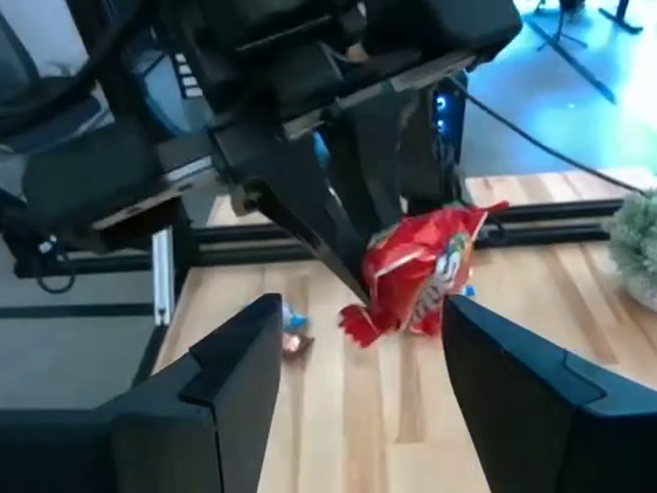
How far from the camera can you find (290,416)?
0.477m

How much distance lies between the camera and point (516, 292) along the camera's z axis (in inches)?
22.77

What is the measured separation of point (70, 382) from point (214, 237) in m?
1.198

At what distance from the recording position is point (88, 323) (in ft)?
5.758

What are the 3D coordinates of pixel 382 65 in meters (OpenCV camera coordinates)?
(0.021, -0.069, 0.168)

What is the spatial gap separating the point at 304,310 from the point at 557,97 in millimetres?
2962

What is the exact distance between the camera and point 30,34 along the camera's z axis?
217.7cm

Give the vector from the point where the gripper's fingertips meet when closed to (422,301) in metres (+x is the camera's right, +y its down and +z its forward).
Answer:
(0.020, 0.001, 0.042)

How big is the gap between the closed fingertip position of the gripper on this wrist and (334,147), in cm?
8.7

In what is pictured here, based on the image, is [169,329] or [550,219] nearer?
[169,329]

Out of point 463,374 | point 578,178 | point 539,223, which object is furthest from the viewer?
point 578,178

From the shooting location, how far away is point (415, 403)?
0.476m

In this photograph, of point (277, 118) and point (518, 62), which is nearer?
point (277, 118)

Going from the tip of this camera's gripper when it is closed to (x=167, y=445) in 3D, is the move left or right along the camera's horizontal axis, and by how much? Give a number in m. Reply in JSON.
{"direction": "left", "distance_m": 0.027}

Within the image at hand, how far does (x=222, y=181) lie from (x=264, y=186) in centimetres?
1.4

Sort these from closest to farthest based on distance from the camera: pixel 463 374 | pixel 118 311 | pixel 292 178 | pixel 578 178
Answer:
pixel 463 374, pixel 292 178, pixel 578 178, pixel 118 311

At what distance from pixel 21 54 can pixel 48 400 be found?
166.9 centimetres

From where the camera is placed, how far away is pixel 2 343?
1.719 metres

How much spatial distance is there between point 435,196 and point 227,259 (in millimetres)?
318

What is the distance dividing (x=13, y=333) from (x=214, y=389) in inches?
83.21

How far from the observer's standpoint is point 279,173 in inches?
5.87

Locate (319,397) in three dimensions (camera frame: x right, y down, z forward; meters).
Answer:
(-0.010, 0.166, 0.491)

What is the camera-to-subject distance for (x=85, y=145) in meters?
0.133

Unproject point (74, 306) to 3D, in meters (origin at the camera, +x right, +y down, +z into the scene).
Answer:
(-1.050, 0.246, 1.844)

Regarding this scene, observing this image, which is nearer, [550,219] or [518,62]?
[550,219]

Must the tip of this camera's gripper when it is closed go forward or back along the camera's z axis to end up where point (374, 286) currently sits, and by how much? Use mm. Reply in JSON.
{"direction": "forward", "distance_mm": 44}

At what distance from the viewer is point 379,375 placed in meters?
0.505
